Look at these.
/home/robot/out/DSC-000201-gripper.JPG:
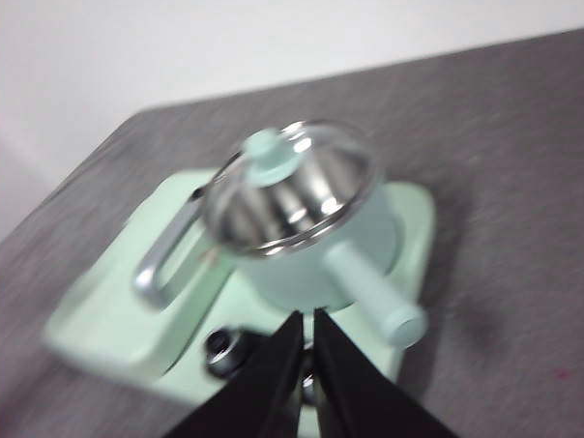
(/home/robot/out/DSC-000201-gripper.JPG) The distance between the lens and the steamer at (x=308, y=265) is 0.320 metres.
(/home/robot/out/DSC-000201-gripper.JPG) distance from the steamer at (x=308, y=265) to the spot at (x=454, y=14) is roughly 0.536 metres
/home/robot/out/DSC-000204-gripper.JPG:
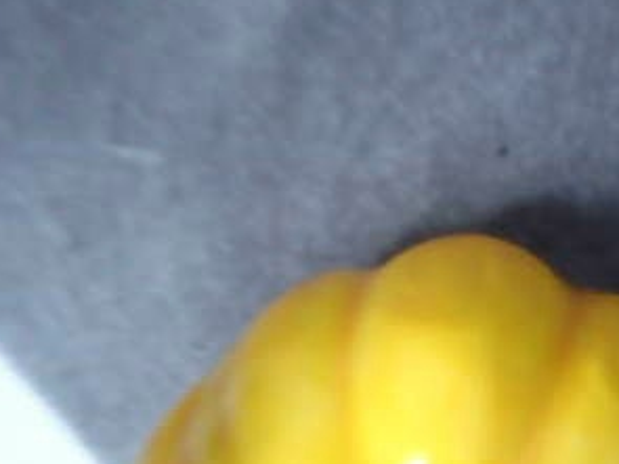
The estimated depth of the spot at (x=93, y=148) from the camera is 0.157 metres.
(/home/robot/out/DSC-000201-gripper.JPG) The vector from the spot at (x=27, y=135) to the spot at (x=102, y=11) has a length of 0.676 metres.
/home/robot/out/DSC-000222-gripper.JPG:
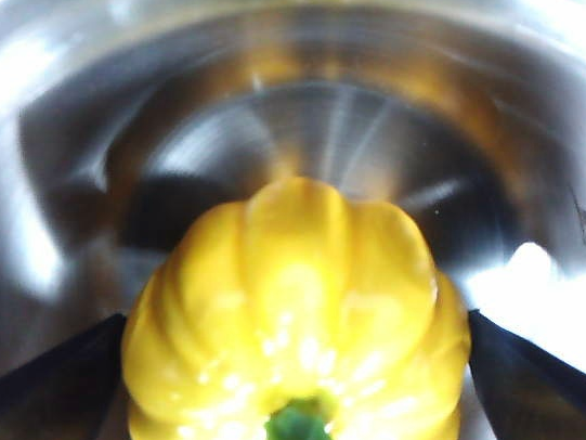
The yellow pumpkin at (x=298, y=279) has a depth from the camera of 0.088 metres.
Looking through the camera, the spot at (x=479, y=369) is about 0.113 metres away.
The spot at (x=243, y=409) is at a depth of 0.092 metres.
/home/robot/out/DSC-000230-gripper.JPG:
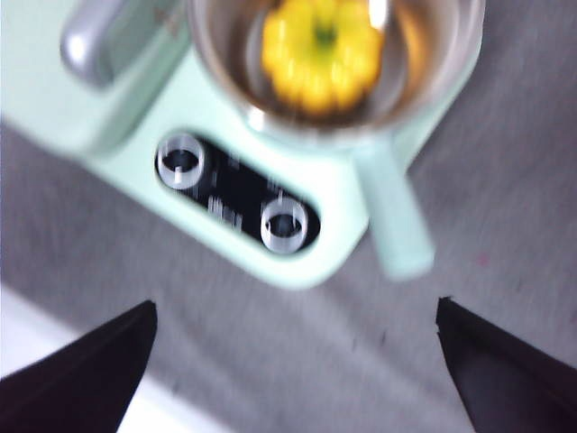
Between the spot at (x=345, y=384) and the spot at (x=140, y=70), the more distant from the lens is the spot at (x=345, y=384).
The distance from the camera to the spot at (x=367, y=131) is 0.212 metres.
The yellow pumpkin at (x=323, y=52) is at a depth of 0.242 metres.
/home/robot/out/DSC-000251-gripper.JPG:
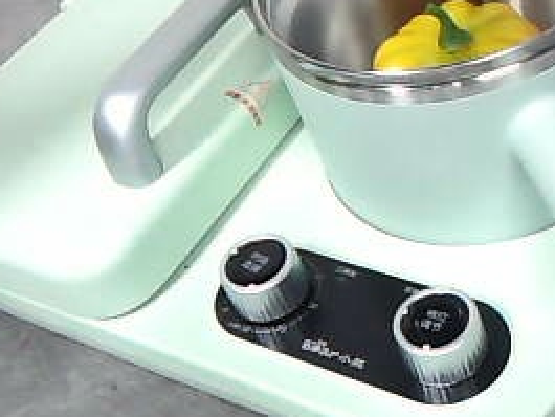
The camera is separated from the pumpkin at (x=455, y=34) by 0.394 metres.
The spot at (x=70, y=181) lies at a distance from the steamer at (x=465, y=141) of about 0.189 metres.
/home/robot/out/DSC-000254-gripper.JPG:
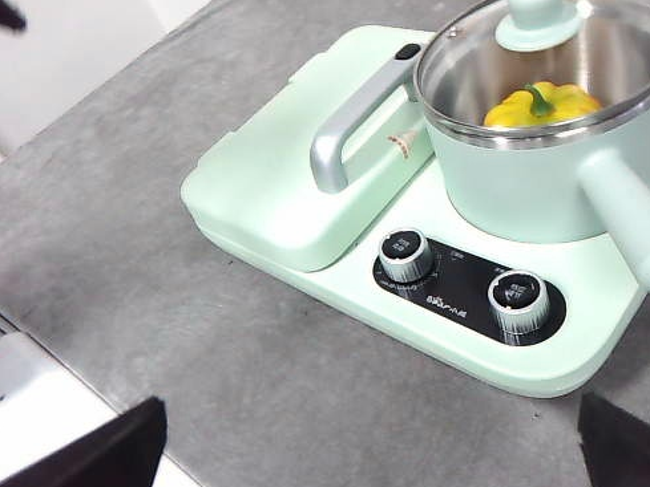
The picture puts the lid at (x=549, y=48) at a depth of 0.355 metres.
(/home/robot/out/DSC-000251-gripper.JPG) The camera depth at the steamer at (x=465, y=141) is 0.347 metres.
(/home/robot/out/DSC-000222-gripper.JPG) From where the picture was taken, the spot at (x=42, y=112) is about 0.126 metres away.
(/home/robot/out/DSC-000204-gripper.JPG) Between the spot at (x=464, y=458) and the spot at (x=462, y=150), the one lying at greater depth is the spot at (x=462, y=150).
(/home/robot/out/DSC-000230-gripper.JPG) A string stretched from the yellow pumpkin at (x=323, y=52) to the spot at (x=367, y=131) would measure 0.064 metres.
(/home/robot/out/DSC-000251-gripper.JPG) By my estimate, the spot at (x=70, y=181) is 0.446 metres from the camera.
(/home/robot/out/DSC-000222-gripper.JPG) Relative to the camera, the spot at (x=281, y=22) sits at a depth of 0.126 metres.
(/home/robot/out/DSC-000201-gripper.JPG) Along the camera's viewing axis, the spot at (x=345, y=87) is 0.752 metres out.
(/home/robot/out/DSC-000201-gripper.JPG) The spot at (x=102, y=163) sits 0.931 metres from the camera.
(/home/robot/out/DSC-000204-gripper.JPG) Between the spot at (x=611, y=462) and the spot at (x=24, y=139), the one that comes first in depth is the spot at (x=611, y=462).
